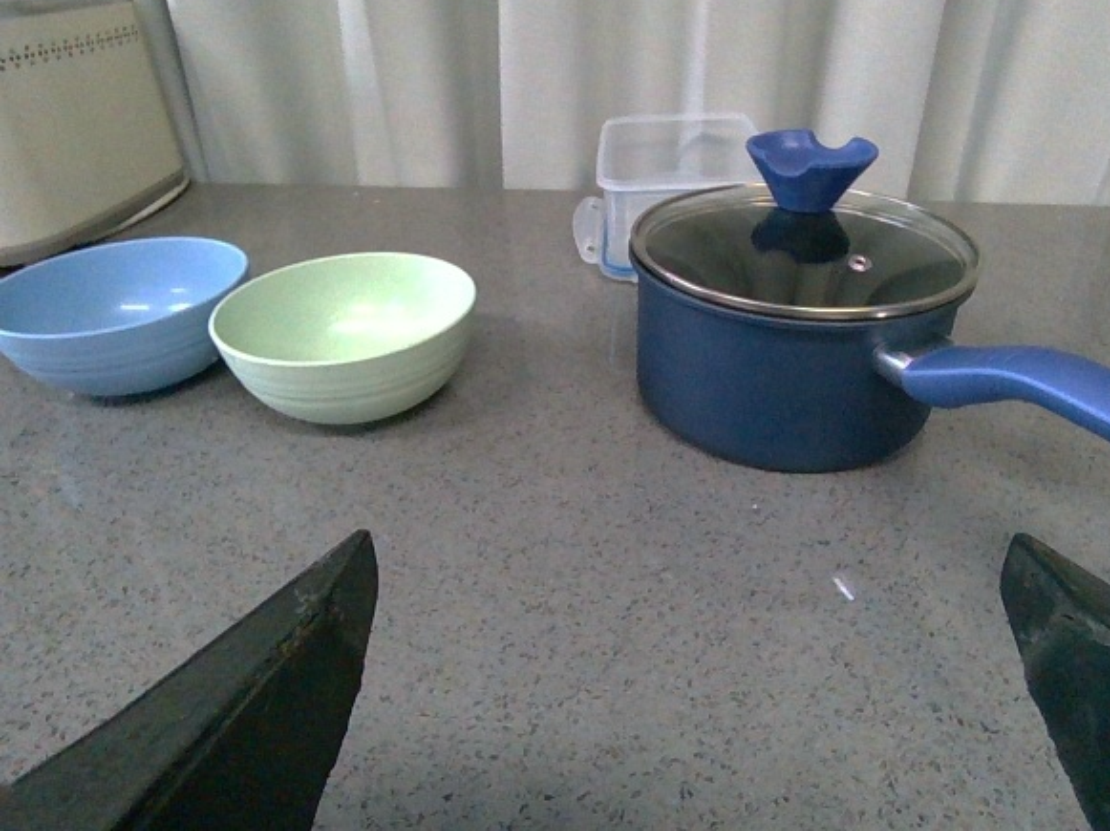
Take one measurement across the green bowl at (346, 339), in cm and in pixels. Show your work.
True span ≈ 12.4 cm
Edge pixels: (213, 338), (469, 338)
Span in pixels = 469 − 213 = 256 px
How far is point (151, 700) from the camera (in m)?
0.068
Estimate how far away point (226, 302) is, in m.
0.394
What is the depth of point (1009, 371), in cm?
26.5
